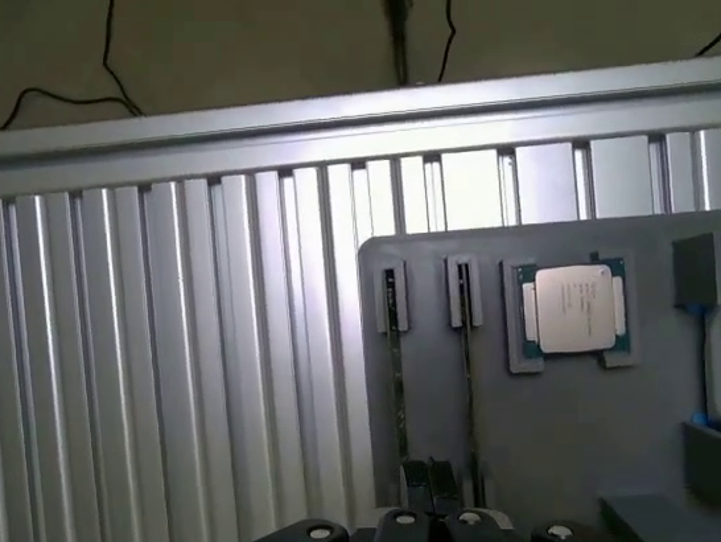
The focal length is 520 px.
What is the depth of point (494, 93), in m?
0.273
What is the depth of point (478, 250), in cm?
26.9
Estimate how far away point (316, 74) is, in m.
1.116
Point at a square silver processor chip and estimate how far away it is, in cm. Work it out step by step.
Location: (576, 309)
Endpoints: (572, 266), (578, 351)
Size in pixels = sqrt((578 - 572)^2 + (351 - 266)^2) = 85 px
Actual size ≈ 4.2 cm
Distance from the camera = focal length * actual size / size in pixels = 520 * 4.2 / 85 = 25.7 cm
